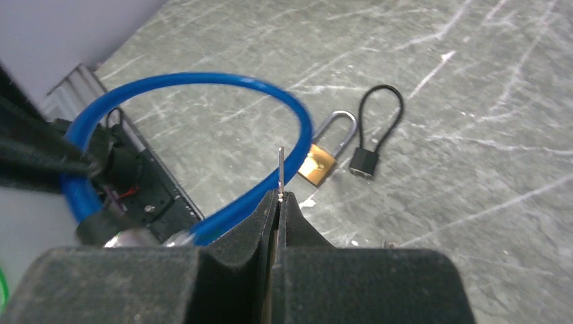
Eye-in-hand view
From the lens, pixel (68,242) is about 48.5 centimeters away.
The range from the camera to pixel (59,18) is 52.9 centimeters.
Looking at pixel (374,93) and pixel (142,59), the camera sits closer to pixel (374,93).
